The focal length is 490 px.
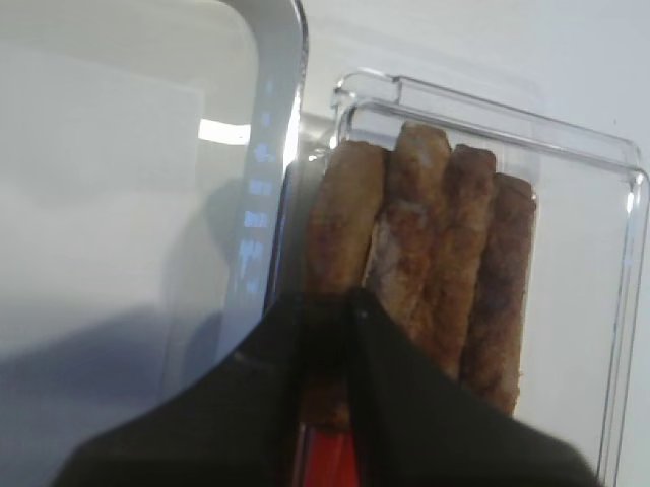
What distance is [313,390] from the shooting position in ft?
0.397

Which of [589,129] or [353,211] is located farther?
[589,129]

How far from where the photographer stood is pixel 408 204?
127mm

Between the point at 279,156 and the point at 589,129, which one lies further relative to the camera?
the point at 589,129

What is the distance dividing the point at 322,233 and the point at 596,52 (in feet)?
0.701

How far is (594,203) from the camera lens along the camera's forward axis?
0.257m

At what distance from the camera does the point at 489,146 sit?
22.9 centimetres

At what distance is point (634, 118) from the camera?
26.7cm

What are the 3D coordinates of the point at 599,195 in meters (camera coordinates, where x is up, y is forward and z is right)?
(0.017, 0.258, 0.140)

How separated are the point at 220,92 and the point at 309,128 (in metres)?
0.036

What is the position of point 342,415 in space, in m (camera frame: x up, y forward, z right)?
(-0.046, 0.123, 0.004)

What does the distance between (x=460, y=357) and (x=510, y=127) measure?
132 mm

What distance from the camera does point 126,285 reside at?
17.0 centimetres

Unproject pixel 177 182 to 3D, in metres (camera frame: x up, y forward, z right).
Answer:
(0.016, 0.176, -0.053)

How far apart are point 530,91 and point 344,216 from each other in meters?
0.162

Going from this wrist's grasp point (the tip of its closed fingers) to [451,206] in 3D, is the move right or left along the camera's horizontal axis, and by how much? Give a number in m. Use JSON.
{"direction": "right", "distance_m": 0.034}

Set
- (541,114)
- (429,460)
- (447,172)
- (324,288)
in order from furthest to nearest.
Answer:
(541,114), (447,172), (324,288), (429,460)

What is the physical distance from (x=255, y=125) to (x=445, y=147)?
0.248 feet

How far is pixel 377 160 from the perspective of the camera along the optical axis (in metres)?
0.132

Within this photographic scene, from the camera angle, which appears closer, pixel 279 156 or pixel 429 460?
pixel 429 460

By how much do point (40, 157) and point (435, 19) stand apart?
0.165 metres

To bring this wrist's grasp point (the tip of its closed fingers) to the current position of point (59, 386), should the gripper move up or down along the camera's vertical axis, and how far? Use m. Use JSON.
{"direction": "down", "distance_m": 0.026}

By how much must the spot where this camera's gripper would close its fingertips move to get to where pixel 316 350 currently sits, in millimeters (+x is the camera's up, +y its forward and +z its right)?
(-4, -3, -2)

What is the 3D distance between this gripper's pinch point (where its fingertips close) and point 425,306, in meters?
0.029

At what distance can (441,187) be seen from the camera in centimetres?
13.6

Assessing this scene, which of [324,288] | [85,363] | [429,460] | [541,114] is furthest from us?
[541,114]

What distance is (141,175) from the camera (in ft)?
0.563
